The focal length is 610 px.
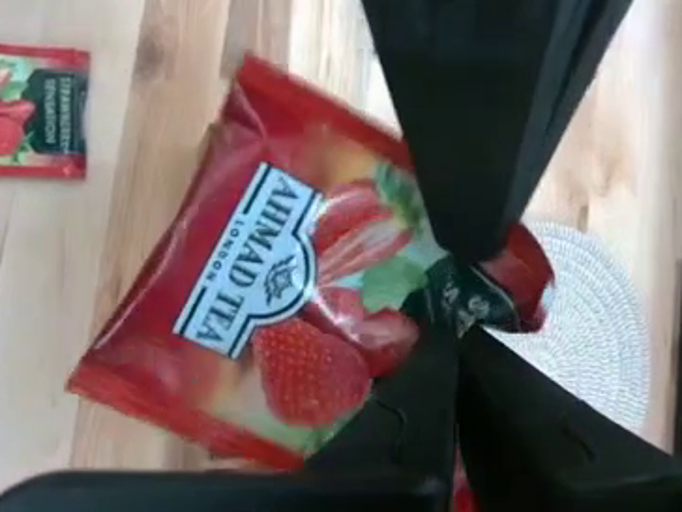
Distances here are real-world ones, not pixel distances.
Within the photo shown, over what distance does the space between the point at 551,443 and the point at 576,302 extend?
36.7 centimetres

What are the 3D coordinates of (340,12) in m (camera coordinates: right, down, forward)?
(0.000, -0.148, 0.368)

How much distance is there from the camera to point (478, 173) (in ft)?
0.31

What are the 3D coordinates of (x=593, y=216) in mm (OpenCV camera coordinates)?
(180, -28, 420)

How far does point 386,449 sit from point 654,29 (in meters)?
0.49

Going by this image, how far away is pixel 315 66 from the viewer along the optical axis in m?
0.36

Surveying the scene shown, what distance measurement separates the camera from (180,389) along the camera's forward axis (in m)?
0.11

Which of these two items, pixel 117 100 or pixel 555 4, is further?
pixel 117 100

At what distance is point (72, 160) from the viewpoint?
1.037 feet

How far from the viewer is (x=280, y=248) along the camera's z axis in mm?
114

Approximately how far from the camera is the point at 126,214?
32.6cm

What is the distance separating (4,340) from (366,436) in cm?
29.1

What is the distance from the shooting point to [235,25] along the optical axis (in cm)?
34.7

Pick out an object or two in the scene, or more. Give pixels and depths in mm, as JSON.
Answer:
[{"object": "strawberry tea sachet", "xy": [285, 276], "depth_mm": 114}]

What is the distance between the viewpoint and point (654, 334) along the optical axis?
0.43 meters

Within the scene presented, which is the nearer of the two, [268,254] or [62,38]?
[268,254]

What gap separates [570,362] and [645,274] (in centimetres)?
9.8

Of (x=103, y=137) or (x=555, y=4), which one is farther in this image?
(x=103, y=137)
